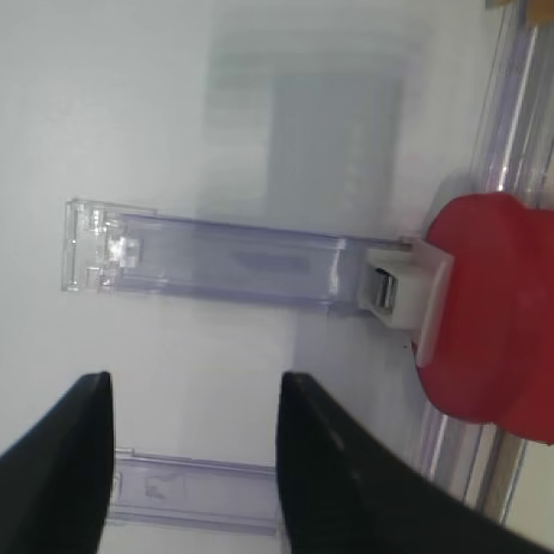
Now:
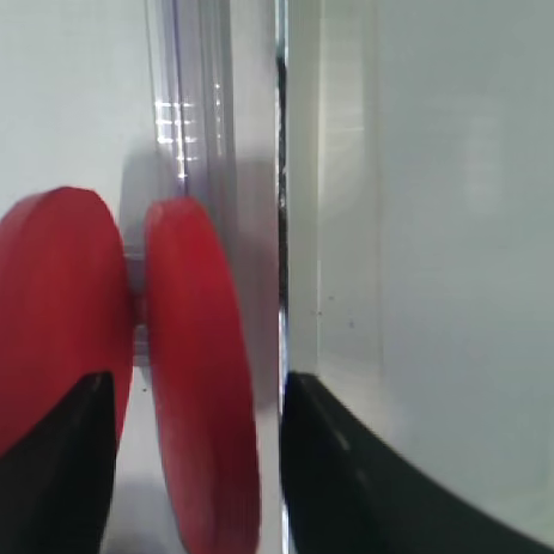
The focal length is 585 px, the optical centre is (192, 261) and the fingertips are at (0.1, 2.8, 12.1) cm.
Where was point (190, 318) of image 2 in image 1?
out of view
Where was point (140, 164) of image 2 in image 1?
[455, 182]
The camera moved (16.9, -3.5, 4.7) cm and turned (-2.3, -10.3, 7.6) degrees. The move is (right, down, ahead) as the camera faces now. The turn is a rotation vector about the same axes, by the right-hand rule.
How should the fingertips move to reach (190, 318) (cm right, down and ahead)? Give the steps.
In image 1: out of view, so can't triangulate
Estimated depth ≈ 10.5 cm
Right of the camera = (x − centre x) × depth ÷ focal length = (190 − 192) × 10.5 ÷ 585 = 0.0 cm
Down from the camera = (y − centre y) × depth ÷ focal length = (318 − 261) × 10.5 ÷ 585 = 1.0 cm
From the fingertips = (right, down, depth) − fingertips = (0.0, 1.0, 10.5) − (0.1, 2.8, 12.1) = (-0.1, -1.8, -1.6) cm
If I closed now, would that point be between the fingertips? no
